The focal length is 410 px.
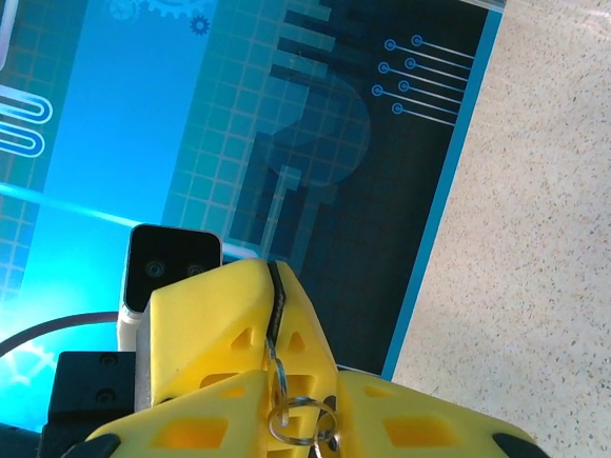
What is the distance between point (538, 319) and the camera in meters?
0.333

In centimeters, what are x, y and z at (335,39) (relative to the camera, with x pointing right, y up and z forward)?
(4.7, 29.8, 65.2)

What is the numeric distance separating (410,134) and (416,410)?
25.27 inches

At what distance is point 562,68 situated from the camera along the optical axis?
1.327 ft

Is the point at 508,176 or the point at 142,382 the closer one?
the point at 142,382

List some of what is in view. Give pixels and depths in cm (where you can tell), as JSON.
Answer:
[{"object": "thin metal strip", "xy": [279, 376], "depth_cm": 9.2}, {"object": "wire ring", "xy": [297, 421]}]

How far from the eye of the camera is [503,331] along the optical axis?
0.376 meters

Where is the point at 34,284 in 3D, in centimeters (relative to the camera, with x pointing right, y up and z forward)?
(-43.3, -8.9, 64.1)

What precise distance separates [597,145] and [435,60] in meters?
0.394

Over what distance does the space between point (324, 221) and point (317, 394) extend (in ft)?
1.866

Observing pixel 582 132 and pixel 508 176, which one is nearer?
pixel 582 132

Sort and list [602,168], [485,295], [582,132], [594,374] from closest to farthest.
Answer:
[594,374], [602,168], [582,132], [485,295]

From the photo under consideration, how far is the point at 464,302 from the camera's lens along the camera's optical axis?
0.461m

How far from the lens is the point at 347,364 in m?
0.686

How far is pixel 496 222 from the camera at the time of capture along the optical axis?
0.442 meters

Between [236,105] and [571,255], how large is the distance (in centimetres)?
50.4

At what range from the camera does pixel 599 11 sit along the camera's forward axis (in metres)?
0.373

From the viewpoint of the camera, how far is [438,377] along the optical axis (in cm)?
46.9
